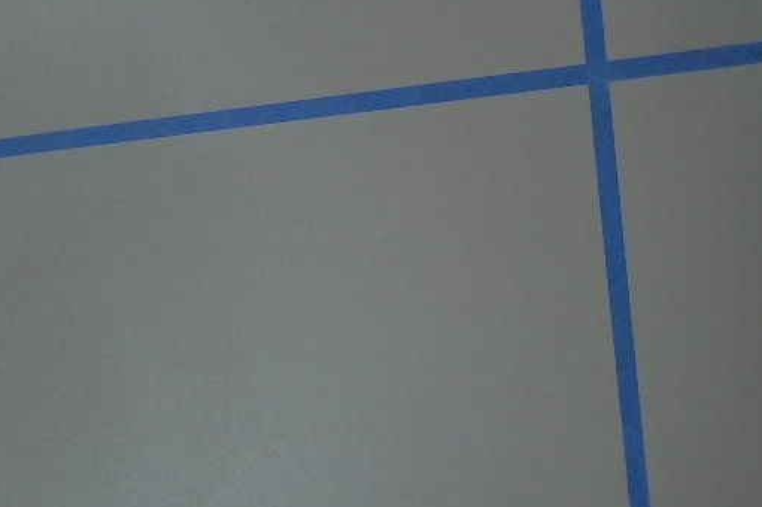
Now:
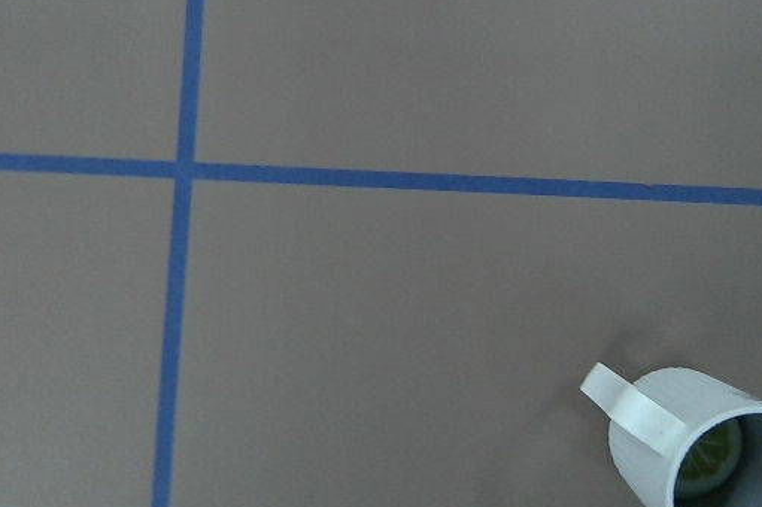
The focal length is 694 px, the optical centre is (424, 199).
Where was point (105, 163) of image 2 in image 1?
[502, 81]
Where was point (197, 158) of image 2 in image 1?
[609, 57]
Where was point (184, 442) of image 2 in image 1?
[641, 380]
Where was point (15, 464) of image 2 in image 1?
[460, 424]
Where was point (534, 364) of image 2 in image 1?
out of view
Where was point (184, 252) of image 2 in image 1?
[609, 169]
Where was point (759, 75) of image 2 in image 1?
out of view
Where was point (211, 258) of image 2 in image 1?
[641, 171]
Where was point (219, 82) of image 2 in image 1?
out of view
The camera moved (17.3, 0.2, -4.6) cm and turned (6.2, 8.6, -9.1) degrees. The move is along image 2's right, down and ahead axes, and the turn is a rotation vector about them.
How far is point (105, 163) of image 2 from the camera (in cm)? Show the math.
Same point in image 1: (502, 81)
Lens distortion: small
Without the rotation = (502, 81) rotated by (-6.2, -8.6, 9.1) degrees = (409, 163)
Disparity in x = 409 − 105 = 304 px
Pixels from centre = 409 − 424 = -15 px
Depth = (focal length × move right − pixels from centre × move ahead) / disparity = (694 × 17.3 − (-15) × (-4.6)) / 304 = (12006.2 − 69) / 304 = 11937.2 / 304 = 39.3 cm
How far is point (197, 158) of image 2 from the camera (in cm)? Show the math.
Same point in image 1: (609, 57)
Lens distortion: small
Without the rotation = (609, 57) rotated by (-6.2, -8.6, 9.1) degrees = (513, 158)
Disparity in x = 513 − 197 = 316 px
Pixels from centre = 513 − 424 = 89 px
Depth = (focal length × move right − pixels from centre × move ahead) / disparity = (694 × 17.3 − 89 × (-4.6)) / 316 = (12006.2 − (-409.4)) / 316 = 12415.6 / 316 = 39.3 cm
